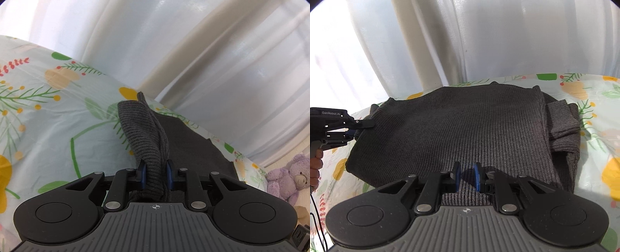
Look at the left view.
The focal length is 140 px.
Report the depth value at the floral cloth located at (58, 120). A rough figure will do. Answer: It's about 19 centimeters away.
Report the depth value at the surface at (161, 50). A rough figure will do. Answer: It's about 30 centimeters away.
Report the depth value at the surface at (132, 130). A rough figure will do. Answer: It's about 16 centimeters away.
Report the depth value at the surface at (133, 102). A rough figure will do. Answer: It's about 18 centimeters away.
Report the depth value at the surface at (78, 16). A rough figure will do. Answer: It's about 23 centimeters away.
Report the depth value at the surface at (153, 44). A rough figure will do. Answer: It's about 30 centimeters away.
